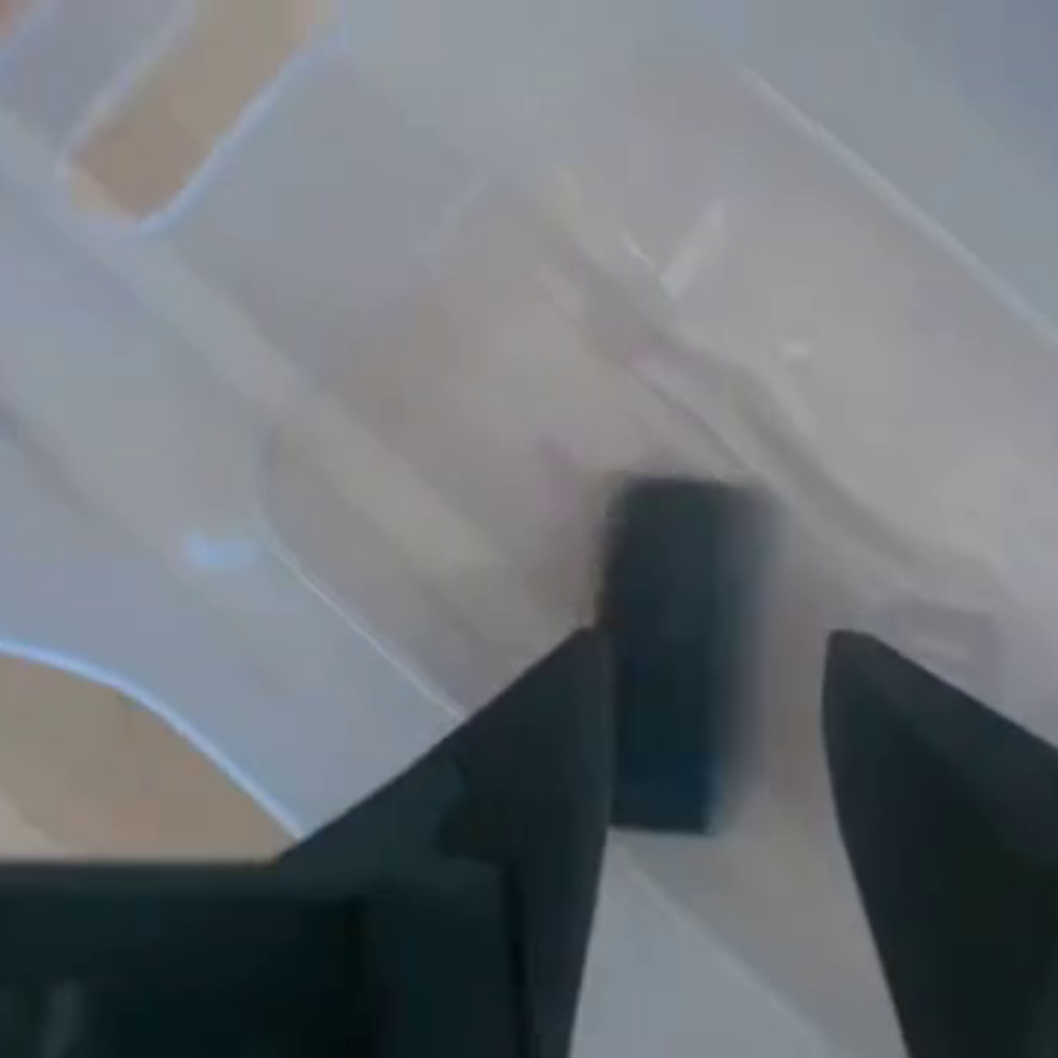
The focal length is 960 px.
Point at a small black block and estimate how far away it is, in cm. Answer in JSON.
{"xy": [674, 633], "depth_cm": 14.5}
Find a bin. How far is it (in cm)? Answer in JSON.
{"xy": [42, 324], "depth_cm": 17.1}
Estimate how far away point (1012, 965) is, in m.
0.065
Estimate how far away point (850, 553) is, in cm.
16.0
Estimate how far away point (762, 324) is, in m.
0.162
